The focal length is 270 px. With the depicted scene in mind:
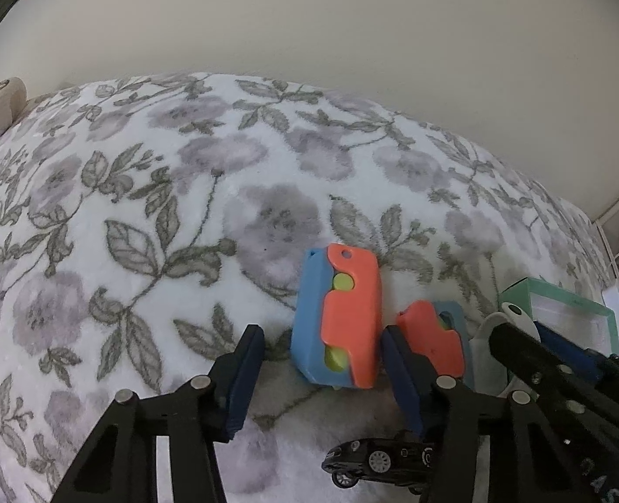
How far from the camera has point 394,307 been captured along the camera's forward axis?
145 mm

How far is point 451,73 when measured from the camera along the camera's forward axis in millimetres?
233

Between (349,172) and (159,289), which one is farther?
(349,172)

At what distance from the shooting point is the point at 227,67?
262 mm

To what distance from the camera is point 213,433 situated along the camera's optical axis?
6.1 centimetres

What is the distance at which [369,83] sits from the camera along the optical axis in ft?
0.871

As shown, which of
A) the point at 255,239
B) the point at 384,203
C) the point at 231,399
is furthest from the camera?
the point at 384,203

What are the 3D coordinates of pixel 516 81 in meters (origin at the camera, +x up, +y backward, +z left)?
(0.219, -0.209, -0.255)

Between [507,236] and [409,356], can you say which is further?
[507,236]

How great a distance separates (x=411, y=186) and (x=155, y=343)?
0.678 feet

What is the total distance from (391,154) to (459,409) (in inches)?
8.27

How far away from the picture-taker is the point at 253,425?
10.2 cm

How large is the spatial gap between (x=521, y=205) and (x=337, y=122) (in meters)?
0.228

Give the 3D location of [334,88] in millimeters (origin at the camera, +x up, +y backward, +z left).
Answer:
(192, -273, -28)

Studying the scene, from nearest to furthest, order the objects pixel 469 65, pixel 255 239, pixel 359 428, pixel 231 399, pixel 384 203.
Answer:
1. pixel 231 399
2. pixel 359 428
3. pixel 255 239
4. pixel 384 203
5. pixel 469 65

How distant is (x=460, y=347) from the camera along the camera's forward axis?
0.392 ft

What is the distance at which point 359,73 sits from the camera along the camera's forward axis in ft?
0.844

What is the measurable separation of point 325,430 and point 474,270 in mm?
149

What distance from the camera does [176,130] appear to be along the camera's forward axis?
0.627ft

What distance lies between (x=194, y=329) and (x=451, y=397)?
114 millimetres

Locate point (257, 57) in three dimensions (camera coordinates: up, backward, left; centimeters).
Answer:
(23.0, -25.2, 6.3)

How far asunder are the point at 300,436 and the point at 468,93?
37.4 centimetres

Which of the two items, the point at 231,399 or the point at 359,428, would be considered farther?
the point at 359,428
